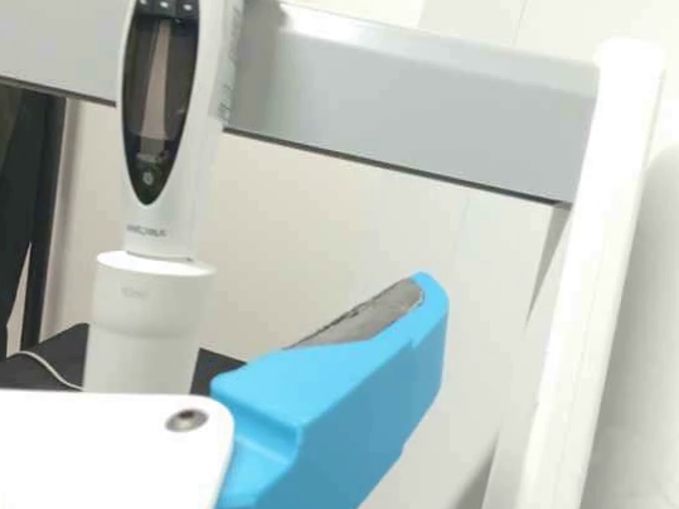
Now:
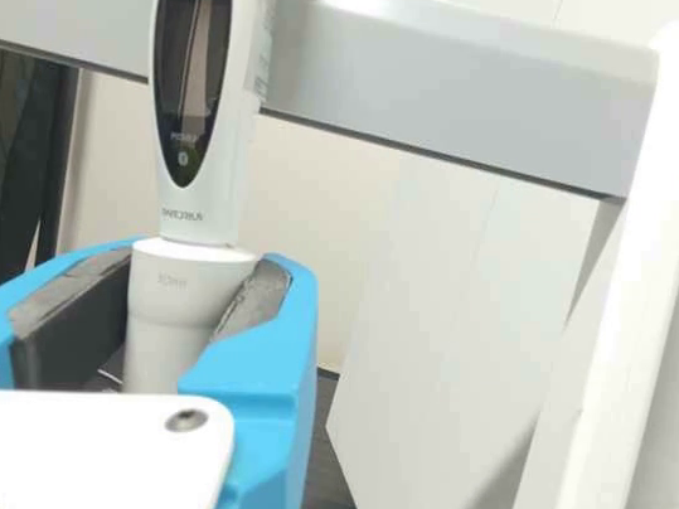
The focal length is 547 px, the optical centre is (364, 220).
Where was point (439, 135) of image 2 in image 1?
[399, 149]
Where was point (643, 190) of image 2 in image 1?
[587, 196]
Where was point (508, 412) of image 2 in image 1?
[484, 414]
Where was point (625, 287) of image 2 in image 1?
[574, 286]
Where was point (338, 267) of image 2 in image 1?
[328, 283]
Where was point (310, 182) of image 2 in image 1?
[298, 199]
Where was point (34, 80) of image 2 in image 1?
[22, 107]
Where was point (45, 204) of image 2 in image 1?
[35, 229]
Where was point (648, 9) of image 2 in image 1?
[598, 27]
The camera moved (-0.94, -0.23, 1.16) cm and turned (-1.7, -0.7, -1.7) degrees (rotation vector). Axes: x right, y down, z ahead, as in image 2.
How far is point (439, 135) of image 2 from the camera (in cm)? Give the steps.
In image 1: (399, 149)
Lens distortion: small
With the camera's turn undone = (399, 149) rotated by (1.7, 0.7, 1.7) degrees = (408, 134)
Shift in x = 408 - 439 = -31 px
Pixels from centre = 408 - 364 = 44 px
Depth = (focal length · move right - pixels from centre · move ahead) / shift = (547 · (-0.94) - 44 · 1.16) / (-31) = (-514.18 - 51.04) / (-31) = -565.22 / (-31) = 18.2 cm
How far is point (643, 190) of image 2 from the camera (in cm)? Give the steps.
In image 1: (587, 196)
Lens distortion: small
With the camera's turn undone = (587, 196) rotated by (1.7, 0.7, 1.7) degrees = (596, 186)
Shift in x = 596 - 643 = -47 px
Pixels from centre = 596 - 364 = 232 px
Depth = (focal length · move right - pixels from centre · move ahead) / shift = (547 · (-0.94) - 232 · 1.16) / (-47) = (-514.18 - 269.12) / (-47) = -783.3 / (-47) = 16.7 cm
